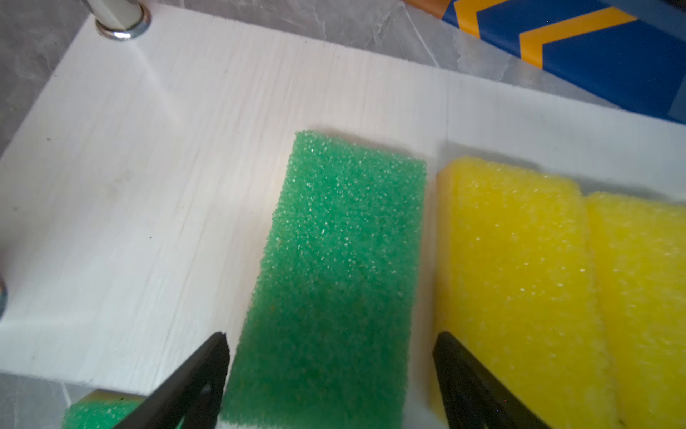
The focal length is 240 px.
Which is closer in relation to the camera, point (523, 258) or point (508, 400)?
point (508, 400)

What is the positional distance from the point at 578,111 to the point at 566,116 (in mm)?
11

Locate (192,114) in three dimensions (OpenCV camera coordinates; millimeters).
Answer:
(-82, -50, 138)

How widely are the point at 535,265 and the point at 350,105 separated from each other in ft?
0.41

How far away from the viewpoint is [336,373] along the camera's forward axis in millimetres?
92

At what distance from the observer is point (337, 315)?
0.10 meters

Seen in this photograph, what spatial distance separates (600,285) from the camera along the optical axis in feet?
0.37

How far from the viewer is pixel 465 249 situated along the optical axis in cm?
11.3

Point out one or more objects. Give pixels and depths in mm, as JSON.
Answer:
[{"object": "green sponge", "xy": [334, 260], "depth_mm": 104}]

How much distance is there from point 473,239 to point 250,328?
0.343ft

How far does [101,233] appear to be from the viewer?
11.6cm

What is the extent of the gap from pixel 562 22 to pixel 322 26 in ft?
0.83

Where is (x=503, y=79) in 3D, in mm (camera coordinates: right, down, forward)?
(182, -129, 260)

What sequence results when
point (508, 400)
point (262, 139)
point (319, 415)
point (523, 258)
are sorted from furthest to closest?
point (262, 139) → point (523, 258) → point (319, 415) → point (508, 400)

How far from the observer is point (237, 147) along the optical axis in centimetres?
13.5

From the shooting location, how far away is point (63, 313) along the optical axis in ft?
0.34

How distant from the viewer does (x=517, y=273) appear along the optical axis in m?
0.11

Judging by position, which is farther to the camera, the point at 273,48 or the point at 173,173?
the point at 273,48
